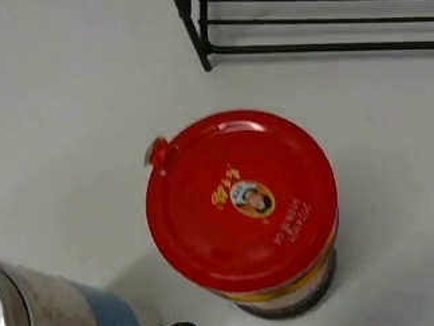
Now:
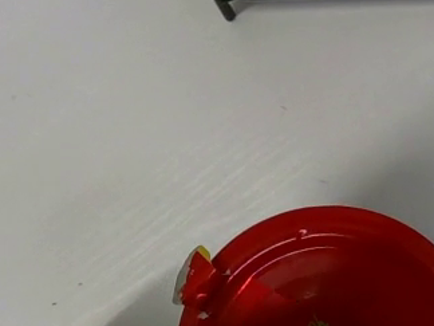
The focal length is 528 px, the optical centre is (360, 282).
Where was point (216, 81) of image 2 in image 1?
[197, 109]
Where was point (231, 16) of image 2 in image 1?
[208, 68]
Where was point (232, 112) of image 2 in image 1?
hidden
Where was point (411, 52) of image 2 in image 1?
[339, 90]
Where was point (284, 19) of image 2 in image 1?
[247, 69]
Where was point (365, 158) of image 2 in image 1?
hidden
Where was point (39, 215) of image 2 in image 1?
[54, 206]
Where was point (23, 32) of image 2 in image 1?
[54, 78]
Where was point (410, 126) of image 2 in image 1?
[339, 139]
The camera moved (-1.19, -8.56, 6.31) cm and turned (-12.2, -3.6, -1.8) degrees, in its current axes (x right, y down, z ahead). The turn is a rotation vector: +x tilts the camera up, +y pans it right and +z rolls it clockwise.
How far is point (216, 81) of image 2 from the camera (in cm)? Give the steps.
Same point in image 1: (197, 109)
Lens distortion: small
With the camera's turn undone = (197, 109) rotated by (12.2, 3.6, 1.8) degrees = (226, -28)
Parallax in y = -28 - 81 = -109 px
Pixels from centre = -28 - 282 = -310 px
Depth = (focal length * move down - pixels from centre * move ahead) / parallax = (528 * (-8.56) - (-310) * 6.31) / (-109) = (-4519.68 - (-1956.1)) / (-109) = -2563.58 / (-109) = 23.5 cm
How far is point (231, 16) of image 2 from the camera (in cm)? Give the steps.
Same point in image 1: (208, 68)
Lens distortion: small
With the camera's turn undone = (208, 68) rotated by (12.2, 3.6, 1.8) degrees = (237, -77)
Parallax in y = -77 - 16 = -93 px
Pixels from centre = -77 - 282 = -359 px
Depth = (focal length * move down - pixels from centre * move ahead) / parallax = (528 * (-8.56) - (-359) * 6.31) / (-93) = (-4519.68 - (-2265.29)) / (-93) = -2254.39 / (-93) = 24.2 cm
